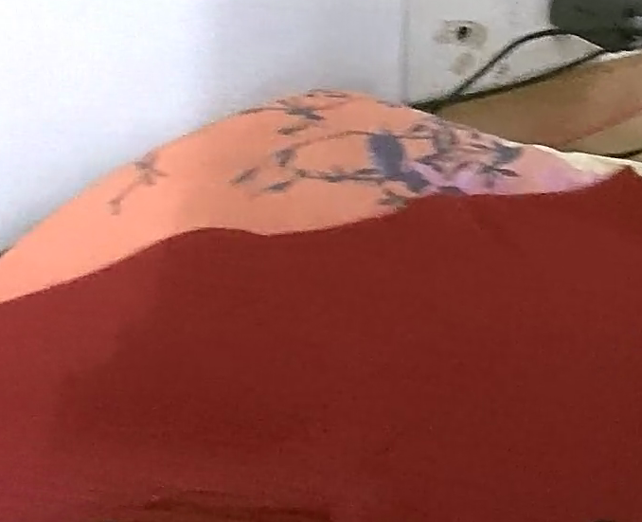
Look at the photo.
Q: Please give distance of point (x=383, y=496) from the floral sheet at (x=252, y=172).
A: 18.4 cm
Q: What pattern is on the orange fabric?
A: It has dark flowers, leaves and branches printed on it.
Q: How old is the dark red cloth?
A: Can't tell from the photo.
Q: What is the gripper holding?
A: No gripper is visible in the photo, so I can't see it holding anything.
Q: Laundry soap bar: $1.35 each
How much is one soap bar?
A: $1.35
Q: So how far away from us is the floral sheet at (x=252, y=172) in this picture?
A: 35.1 cm
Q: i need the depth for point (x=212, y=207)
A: 33.9 cm
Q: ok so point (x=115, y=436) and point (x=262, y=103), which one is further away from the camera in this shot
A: point (x=262, y=103)
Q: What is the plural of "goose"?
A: Geese
